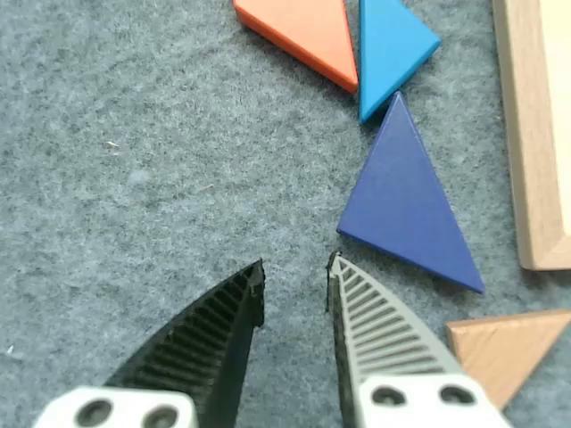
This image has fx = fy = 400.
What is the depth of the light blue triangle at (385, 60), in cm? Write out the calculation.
Actual span ≈ 2.0 cm
Endpoints: (361, 60), (425, 61)
Span in pixels = sqrt((425 - 361)^2 + (61 - 60)^2) = 64 px
Depth = focal length * actual span / span in pixels = 400 * 2.0 / 64 = 12.5 cm
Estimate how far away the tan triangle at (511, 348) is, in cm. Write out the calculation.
Actual span ≈ 2.1 cm
Endpoints: (508, 316), (517, 391)
Span in pixels = sqrt((517 - 508)^2 + (391 - 316)^2) = 76 px
Depth = focal length * actual span / span in pixels = 400 * 2.1 / 76 = 11.1 cm
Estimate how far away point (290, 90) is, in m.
0.138
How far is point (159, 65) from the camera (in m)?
0.144
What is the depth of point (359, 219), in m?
0.123
